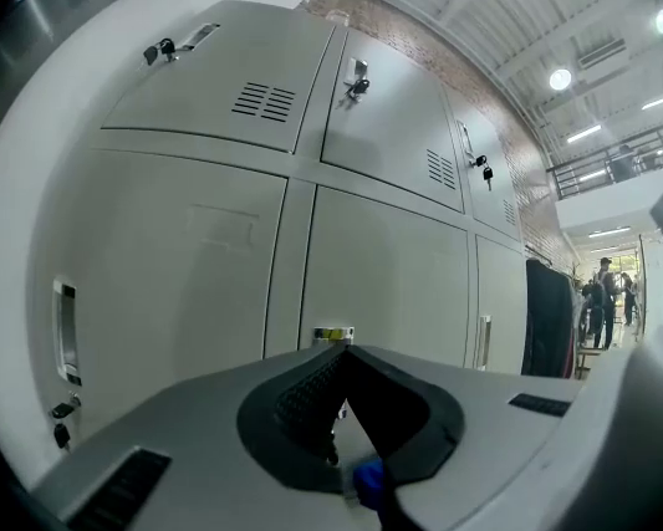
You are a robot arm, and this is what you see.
For my depth test, please say which of the spot at pixel column 296, row 163 and the spot at pixel column 391, row 189 is the farther object.
[A] the spot at pixel column 296, row 163
[B] the spot at pixel column 391, row 189
Answer:
B
So how much further back is the plain door seen at column 386, row 267 than the spot at pixel column 230, row 183, then?
[A] 4.8 centimeters
[B] 8.9 centimeters
Answer:
A
Identify the one closer to the camera: the spot at pixel column 417, row 240 or the spot at pixel column 259, row 294.
[A] the spot at pixel column 259, row 294
[B] the spot at pixel column 417, row 240
Answer:
A
Report the point-to-point distance between the plain door seen at column 386, row 267 and the spot at pixel column 230, row 183.
[A] 8.4 centimeters
[B] 88.7 centimeters
[C] 18.5 centimeters
[D] 40.5 centimeters
Answer:
C
Checking: how far is the spot at pixel column 384, row 251 from my camera right now?
[A] 96.5 centimeters
[B] 44.8 centimeters
[C] 9.7 centimeters
[D] 20.8 centimeters
Answer:
D
